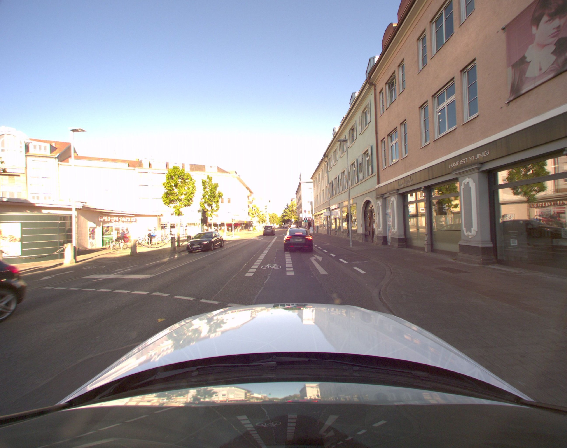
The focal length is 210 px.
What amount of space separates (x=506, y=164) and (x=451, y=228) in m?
2.92

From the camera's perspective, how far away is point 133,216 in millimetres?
26027

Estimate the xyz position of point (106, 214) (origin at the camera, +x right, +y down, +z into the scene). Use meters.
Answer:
(-18.80, -0.81, 22.05)

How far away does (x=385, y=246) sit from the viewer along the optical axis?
12.7 m

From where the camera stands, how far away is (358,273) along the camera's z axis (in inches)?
274

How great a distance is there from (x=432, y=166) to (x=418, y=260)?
398cm

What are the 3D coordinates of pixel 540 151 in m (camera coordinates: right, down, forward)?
(6.33, -1.75, 5.31)

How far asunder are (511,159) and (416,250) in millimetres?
5299

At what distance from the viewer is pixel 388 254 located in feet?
32.0

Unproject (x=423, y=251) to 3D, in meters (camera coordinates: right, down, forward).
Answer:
(6.27, 1.32, 9.80)

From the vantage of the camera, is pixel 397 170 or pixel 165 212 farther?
pixel 165 212

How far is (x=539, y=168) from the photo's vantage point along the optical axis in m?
6.85

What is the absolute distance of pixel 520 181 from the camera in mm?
5996

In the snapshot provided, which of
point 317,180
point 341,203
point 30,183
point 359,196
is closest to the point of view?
point 359,196

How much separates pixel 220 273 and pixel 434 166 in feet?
31.0

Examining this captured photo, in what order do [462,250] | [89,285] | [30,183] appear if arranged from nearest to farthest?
[89,285], [462,250], [30,183]

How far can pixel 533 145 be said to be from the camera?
5431 millimetres

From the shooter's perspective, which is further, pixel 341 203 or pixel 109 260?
pixel 341 203

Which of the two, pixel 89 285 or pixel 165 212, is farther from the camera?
pixel 165 212

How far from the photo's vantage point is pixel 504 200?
6.48m

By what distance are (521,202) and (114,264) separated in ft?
58.7

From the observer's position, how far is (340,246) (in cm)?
1484

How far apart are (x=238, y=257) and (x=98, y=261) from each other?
27.8 feet
